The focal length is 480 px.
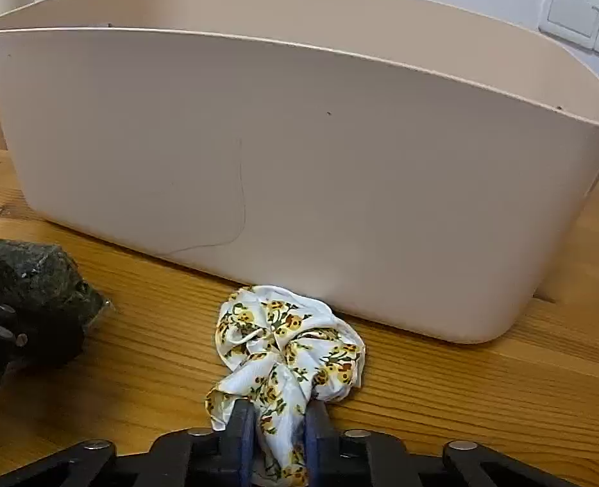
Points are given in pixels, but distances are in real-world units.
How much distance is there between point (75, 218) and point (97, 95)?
8.8 cm

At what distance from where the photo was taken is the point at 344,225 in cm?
17.3

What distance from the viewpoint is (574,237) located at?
0.31m

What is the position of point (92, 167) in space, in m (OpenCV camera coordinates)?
(-0.092, -0.036, 0.201)

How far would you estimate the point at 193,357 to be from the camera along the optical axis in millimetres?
194

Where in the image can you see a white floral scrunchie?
(283, 359)

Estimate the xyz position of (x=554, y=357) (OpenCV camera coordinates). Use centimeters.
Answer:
(13.0, 5.4, 21.3)

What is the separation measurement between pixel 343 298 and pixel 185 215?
7.5 centimetres

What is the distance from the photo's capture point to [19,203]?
27.4 centimetres

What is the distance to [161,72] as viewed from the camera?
0.503 feet

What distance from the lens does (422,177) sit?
0.499ft

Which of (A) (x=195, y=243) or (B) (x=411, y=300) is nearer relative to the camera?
(B) (x=411, y=300)

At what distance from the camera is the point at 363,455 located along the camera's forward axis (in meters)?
0.09

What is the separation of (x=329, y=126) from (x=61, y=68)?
0.11 meters

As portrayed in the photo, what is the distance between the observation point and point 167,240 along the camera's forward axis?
215 mm

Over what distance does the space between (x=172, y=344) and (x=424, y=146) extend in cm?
13.0

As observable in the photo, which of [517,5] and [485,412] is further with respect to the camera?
[517,5]
